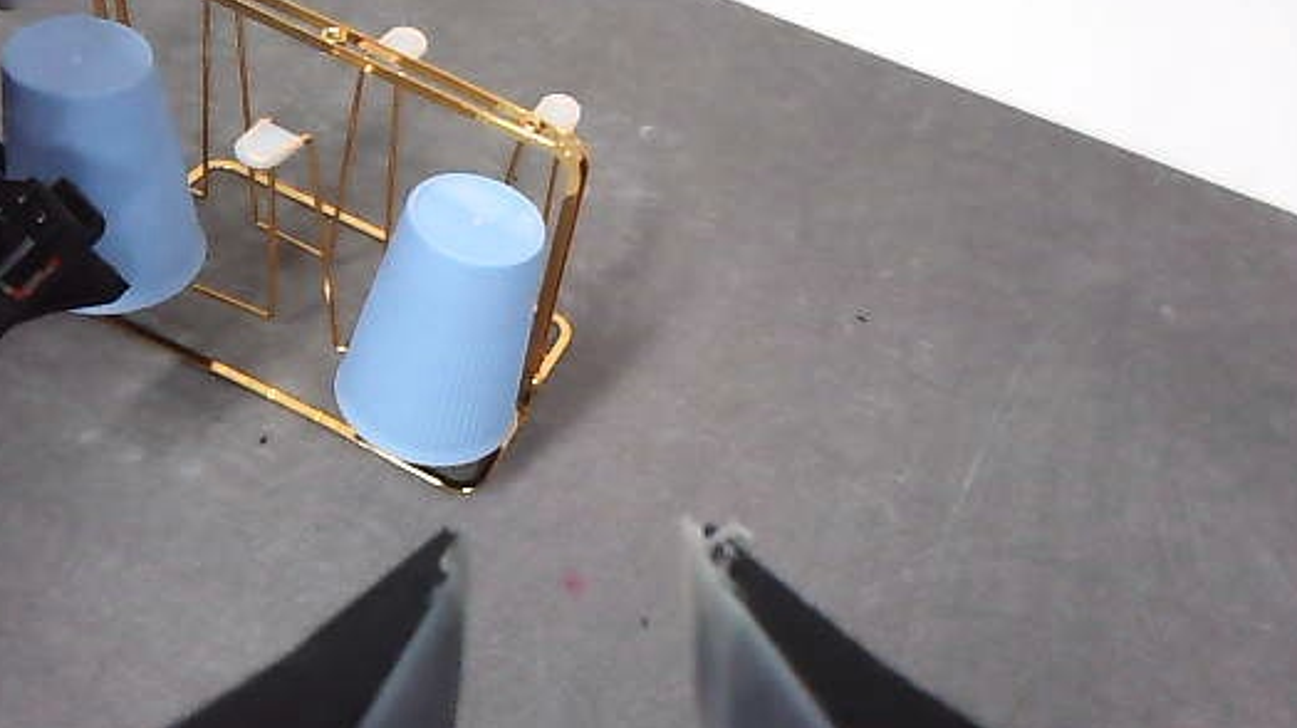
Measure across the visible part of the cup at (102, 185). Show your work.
Real size ≈ 12.3 cm
Opposite edges: (51, 17), (140, 308)
Apparent size = sqrt((140 - 51)^2 + (308 - 17)^2) = 304 px
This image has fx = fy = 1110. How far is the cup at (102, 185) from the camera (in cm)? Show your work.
Distance = focal length * real size / apparent size = 1110 * 12.3 / 304 = 44.9 cm
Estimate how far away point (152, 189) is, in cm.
46.6
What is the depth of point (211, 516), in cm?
48.4
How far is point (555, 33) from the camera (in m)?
0.768
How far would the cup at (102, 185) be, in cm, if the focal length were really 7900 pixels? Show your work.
Distance = focal length * real size / apparent size = 7900 * 12.3 / 304 = 319.6 cm
